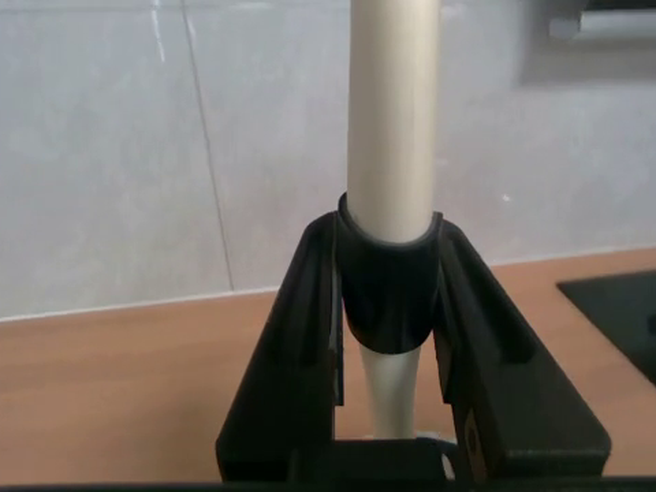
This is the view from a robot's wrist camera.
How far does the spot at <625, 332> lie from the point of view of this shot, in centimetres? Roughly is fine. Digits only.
61

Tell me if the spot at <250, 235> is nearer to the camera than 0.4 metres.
No

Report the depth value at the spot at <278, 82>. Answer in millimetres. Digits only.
567

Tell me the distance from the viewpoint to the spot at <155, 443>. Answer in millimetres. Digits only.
455

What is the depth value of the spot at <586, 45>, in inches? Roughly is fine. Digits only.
24

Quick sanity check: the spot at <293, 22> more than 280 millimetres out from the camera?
Yes

